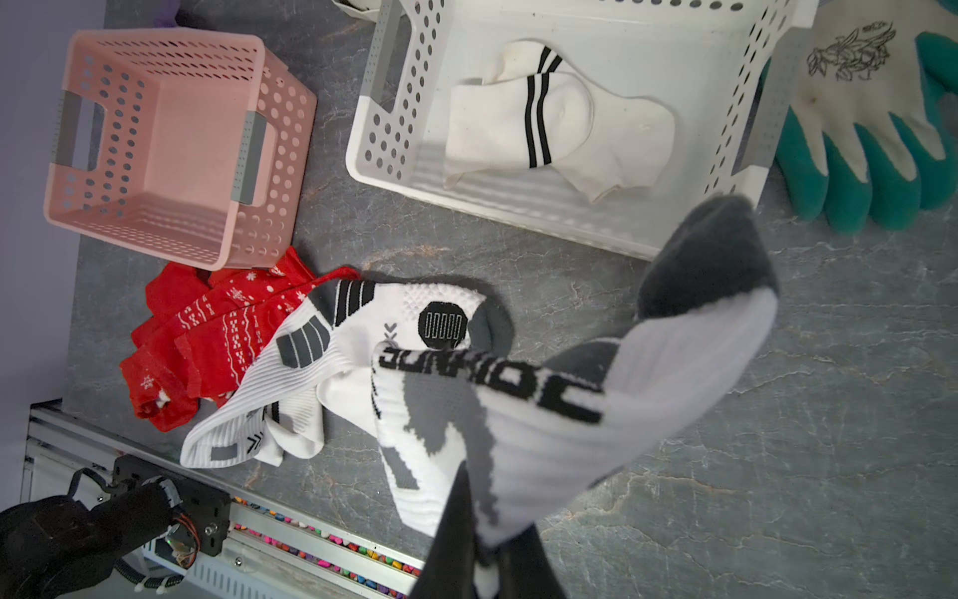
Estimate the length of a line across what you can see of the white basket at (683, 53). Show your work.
Physical size ≈ 29.7 cm
Opposite edges: (352, 129), (780, 129)
Size in pixels = 780 - 352 = 428 px
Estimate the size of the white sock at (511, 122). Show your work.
Physical size ≈ 13.4 cm
Opposite edges: (447, 137), (592, 104)
Size in pixels = sqrt((592 - 447)^2 + (137 - 104)^2) = 149 px
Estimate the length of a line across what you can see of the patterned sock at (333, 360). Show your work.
Physical size ≈ 29.5 cm
Opposite edges: (183, 445), (463, 288)
Size in pixels = sqrt((463 - 183)^2 + (445 - 288)^2) = 321 px
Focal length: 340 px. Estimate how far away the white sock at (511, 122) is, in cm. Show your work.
Depth = focal length * physical size / size in pixels = 340 * 13.4 / 149 = 30.6 cm
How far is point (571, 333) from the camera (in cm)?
31.0
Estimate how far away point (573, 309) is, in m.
0.309
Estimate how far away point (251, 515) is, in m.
0.405
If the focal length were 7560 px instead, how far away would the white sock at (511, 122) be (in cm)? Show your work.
Depth = focal length * physical size / size in pixels = 7560 * 13.4 / 149 = 679.9 cm
